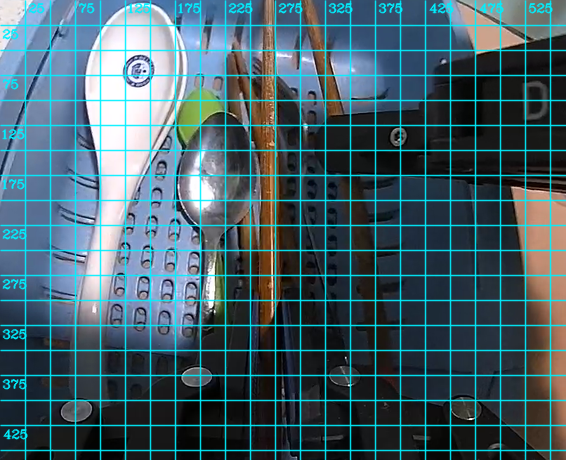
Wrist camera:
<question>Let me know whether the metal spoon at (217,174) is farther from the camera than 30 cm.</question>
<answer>No</answer>
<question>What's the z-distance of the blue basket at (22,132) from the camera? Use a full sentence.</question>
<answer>From the viewpoint of this photo, the blue basket at (22,132) is 10.6 cm away.</answer>
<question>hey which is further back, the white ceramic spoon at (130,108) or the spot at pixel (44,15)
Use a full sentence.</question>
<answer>Of the two, the white ceramic spoon at (130,108) and the spot at pixel (44,15), the farther is the white ceramic spoon at (130,108).</answer>
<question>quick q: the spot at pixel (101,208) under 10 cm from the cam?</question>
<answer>No</answer>
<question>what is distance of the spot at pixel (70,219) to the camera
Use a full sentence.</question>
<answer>The spot at pixel (70,219) sits 14.9 cm from the camera.</answer>
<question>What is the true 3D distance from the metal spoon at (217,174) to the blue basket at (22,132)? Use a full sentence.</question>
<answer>Measured point to point, the metal spoon at (217,174) and the blue basket at (22,132) are 7.9 cm apart.</answer>
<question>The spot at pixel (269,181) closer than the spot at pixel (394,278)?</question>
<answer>Yes</answer>
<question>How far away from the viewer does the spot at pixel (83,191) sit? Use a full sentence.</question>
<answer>The distance between the lens and the spot at pixel (83,191) is 15.6 cm.</answer>
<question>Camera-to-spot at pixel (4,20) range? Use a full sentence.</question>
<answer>The camera sees the spot at pixel (4,20) at a depth of 17.8 cm.</answer>
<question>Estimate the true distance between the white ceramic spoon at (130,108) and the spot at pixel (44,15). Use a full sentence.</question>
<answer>The segment joining the white ceramic spoon at (130,108) and the spot at pixel (44,15) has a length of 5.7 cm.</answer>
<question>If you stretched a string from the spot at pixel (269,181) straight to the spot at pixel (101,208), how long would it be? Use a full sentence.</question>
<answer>Between the spot at pixel (269,181) and the spot at pixel (101,208), the distance is 6.8 cm.</answer>
